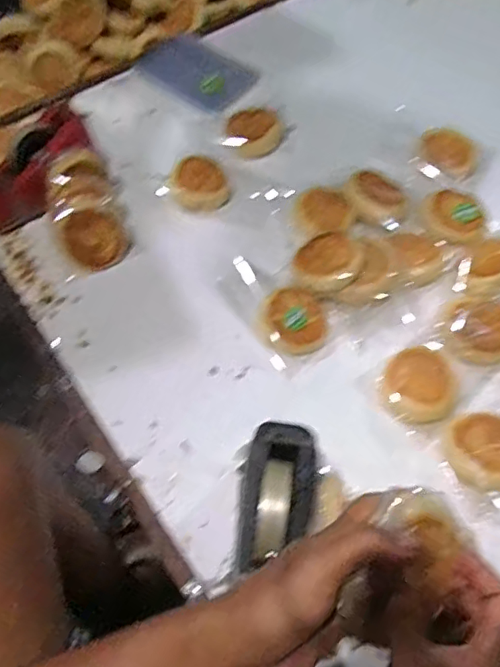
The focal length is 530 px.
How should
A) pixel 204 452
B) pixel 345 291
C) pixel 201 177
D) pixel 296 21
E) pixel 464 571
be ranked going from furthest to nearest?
1. pixel 296 21
2. pixel 201 177
3. pixel 345 291
4. pixel 204 452
5. pixel 464 571

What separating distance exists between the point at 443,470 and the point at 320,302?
26.0cm

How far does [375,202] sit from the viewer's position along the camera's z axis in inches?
31.56

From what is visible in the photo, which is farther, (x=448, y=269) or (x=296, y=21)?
(x=296, y=21)

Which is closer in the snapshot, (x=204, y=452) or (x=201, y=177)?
(x=204, y=452)

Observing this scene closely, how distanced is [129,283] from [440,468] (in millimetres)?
485

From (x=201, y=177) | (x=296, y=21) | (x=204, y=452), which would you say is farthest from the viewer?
(x=296, y=21)

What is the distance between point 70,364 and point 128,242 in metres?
0.203

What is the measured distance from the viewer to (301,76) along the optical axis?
3.322 ft

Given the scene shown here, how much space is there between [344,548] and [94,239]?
0.605 metres

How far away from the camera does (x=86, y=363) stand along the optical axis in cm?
70.9

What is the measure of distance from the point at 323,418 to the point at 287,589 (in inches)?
16.49

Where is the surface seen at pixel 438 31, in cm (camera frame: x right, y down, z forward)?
(34.8, -55.7, 98.1)

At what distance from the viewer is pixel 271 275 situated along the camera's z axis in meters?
0.748

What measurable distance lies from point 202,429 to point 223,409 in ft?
0.121

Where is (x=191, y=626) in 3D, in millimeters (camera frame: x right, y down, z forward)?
(-32, 162, 294)

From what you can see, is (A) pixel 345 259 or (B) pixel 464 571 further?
(A) pixel 345 259

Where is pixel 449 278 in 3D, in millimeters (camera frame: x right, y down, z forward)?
(274, -76, 732)

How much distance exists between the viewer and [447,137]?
0.835m

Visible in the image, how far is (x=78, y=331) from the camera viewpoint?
739 millimetres

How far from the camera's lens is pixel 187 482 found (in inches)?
25.11

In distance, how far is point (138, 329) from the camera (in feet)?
2.441

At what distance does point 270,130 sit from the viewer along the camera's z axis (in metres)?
0.873
